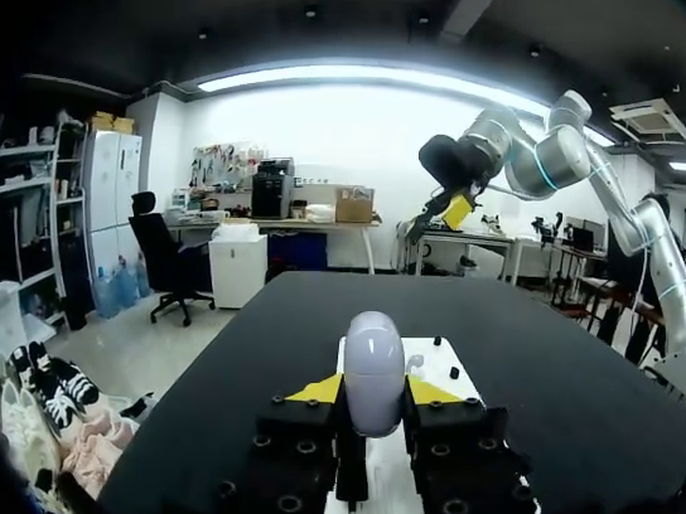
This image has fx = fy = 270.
delta depth pixel (545, 253) vs the case near (376, 372)? Measure in metres. A rough figure will do. Leave out the unit.
=> 2.8
What's the depth to pixel (472, 179)? Measure in metres. A rough figure will do. Leave out the unit.
=> 0.3
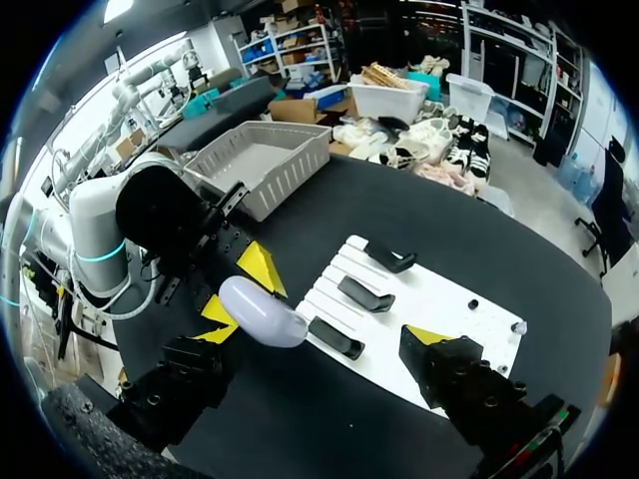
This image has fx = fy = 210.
delta depth the grey basket near (262, 161) vs the white board near (439, 300)? Measure in metres. A rough figure will do. Leave out the unit.
=> 0.3
What's the depth to pixel (227, 292)? Measure in metres. A rough figure will do. Leave out the unit.
=> 0.1
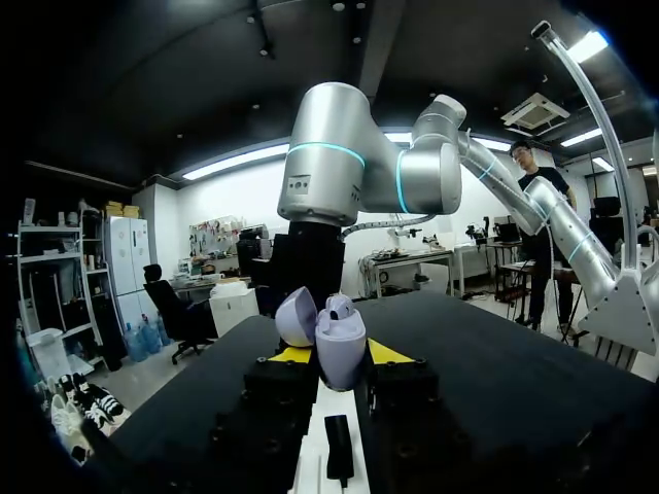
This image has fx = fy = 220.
delta depth pixel (456, 223) vs pixel (396, 252)? Measure in metres. A rough figure will do. Leave out the unit.
=> 0.6
What's the depth to pixel (246, 219)? Measure in metres. A rough figure will do. Leave out the unit.
=> 3.1
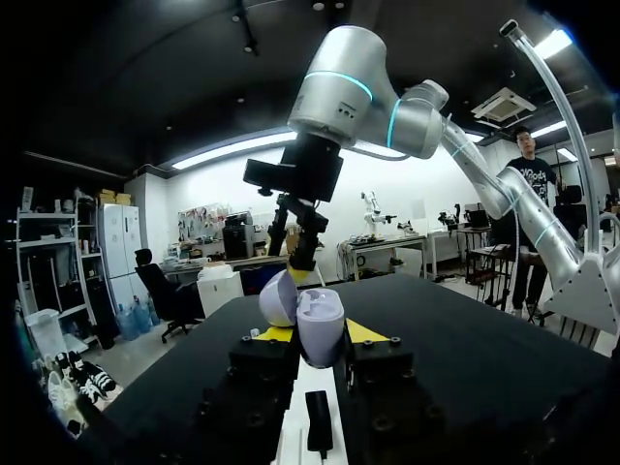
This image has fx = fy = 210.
What's the depth to pixel (218, 92)? Measure in metres. A rough figure will do. Leave out the unit.
=> 2.1
